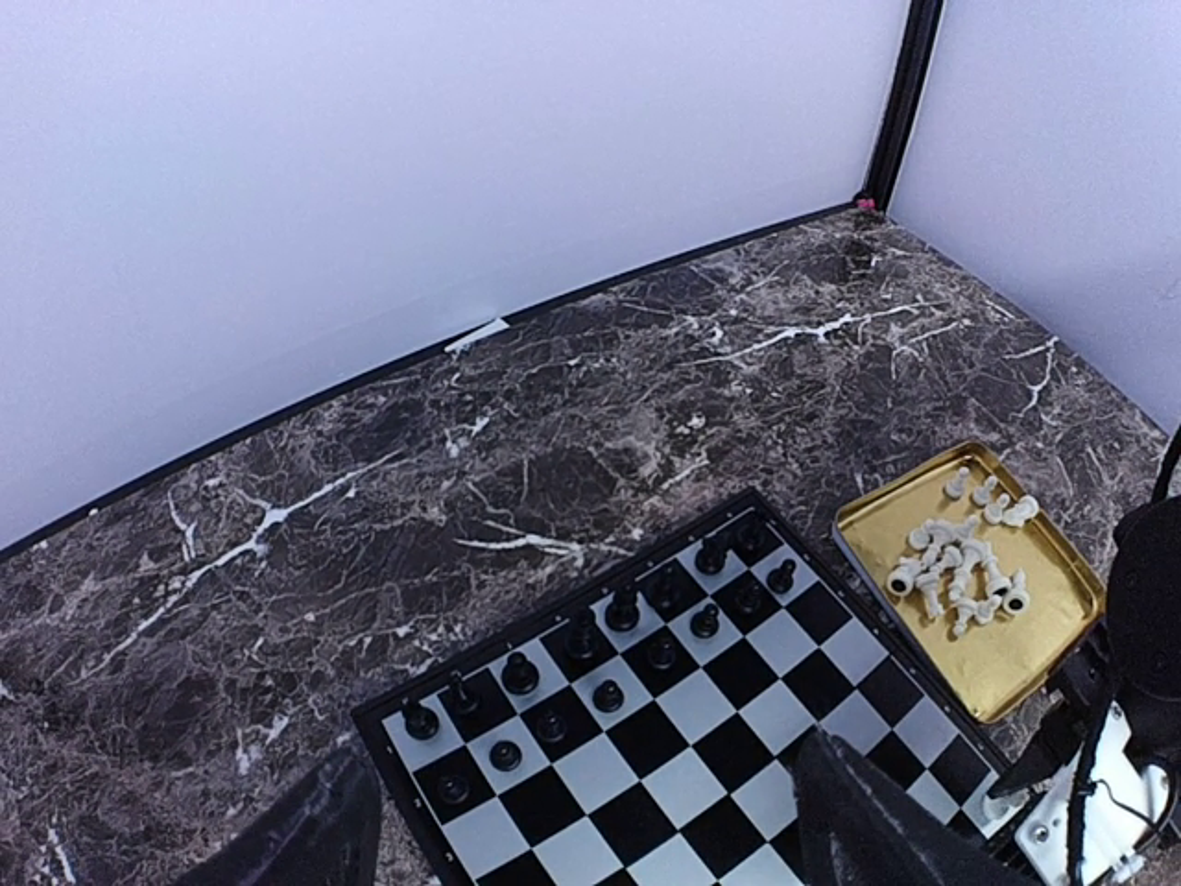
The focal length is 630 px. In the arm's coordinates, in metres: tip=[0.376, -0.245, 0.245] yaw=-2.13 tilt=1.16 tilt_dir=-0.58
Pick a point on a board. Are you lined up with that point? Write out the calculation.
Board: pixel (667, 789)
Going straight down, the gripper lands at: (575, 871)
Offset right in the image ≈ 0.046 m
Offset up in the image ≈ 0.040 m
Image right, in the arm's axes = (cos(yaw), sin(yaw)) = (cos(-2.13), sin(-2.13)) = (-0.531, -0.848)
Image up, in the arm's axes = (-sin(yaw), cos(yaw)) = (0.848, -0.531)
Move = offset right * image right + offset up * image up = 0.046 * (-0.531, -0.848) + 0.040 * (0.848, -0.531) = (0.009, -0.060) m
Target = tip + move = (0.376, -0.245) + (0.009, -0.060) = (0.385, -0.305) m
Length of the move = sqrt(0.009^2 + (-0.060)^2) = 0.061 m
Lined up (within 0.02 m)? 0.061 >= 0.02, so no
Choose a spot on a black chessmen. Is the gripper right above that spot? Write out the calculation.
Black chessmen: pixel (519, 674)
Going straight down, the gripper lands at: (575, 871)
Offset right in the image ≈ -0.027 m
Offset up in the image ≈ 0.098 m
Image right, in the arm's axes = (cos(yaw), sin(yaw)) = (cos(-2.13), sin(-2.13)) = (-0.531, -0.848)
Image up, in the arm's axes = (-sin(yaw), cos(yaw)) = (0.848, -0.531)
Move = offset right * image right + offset up * image up = -0.027 * (-0.531, -0.848) + 0.098 * (0.848, -0.531) = (0.097, -0.029) m
Target = tip + move = (0.376, -0.245) + (0.097, -0.029) = (0.473, -0.274) m
Length of the move = sqrt(0.097^2 + (-0.029)^2) = 0.101 m
Lined up (within 0.02 m)? 0.101 >= 0.02, so no
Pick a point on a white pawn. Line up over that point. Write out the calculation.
White pawn: pixel (956, 484)
Going straight down, the gripper lands at: (575, 871)
Offset right in the image ≈ 0.284 m
Offset up in the image ≈ 0.232 m
Image right, in the arm's axes = (cos(yaw), sin(yaw)) = (cos(-2.13), sin(-2.13)) = (-0.531, -0.848)
Image up, in the arm's axes = (-sin(yaw), cos(yaw)) = (0.848, -0.531)
Move = offset right * image right + offset up * image up = 0.284 * (-0.531, -0.848) + 0.232 * (0.848, -0.531) = (0.046, -0.364) m
Target = tip + move = (0.376, -0.245) + (0.046, -0.364) = (0.422, -0.609) m
Length of the move = sqrt(0.046^2 + (-0.364)^2) = 0.367 m
Lined up before moving (within 0.02 m)? 0.367 >= 0.02, so no
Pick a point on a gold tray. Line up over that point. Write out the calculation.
Gold tray: pixel (1002, 659)
Going straight down, the gripper lands at: (575, 871)
Offset right in the image ≈ 0.275 m
Offset up in the image ≈ 0.096 m
Image right, in the arm's axes = (cos(yaw), sin(yaw)) = (cos(-2.13), sin(-2.13)) = (-0.531, -0.848)
Image up, in the arm's axes = (-sin(yaw), cos(yaw)) = (0.848, -0.531)
Move = offset right * image right + offset up * image up = 0.275 * (-0.531, -0.848) + 0.096 * (0.848, -0.531) = (-0.065, -0.284) m
Target = tip + move = (0.376, -0.245) + (-0.065, -0.284) = (0.311, -0.529) m
Length of the move = sqrt((-0.065)^2 + (-0.284)^2) = 0.291 m
Lined up before moving (within 0.02 m)? 0.291 >= 0.02, so no
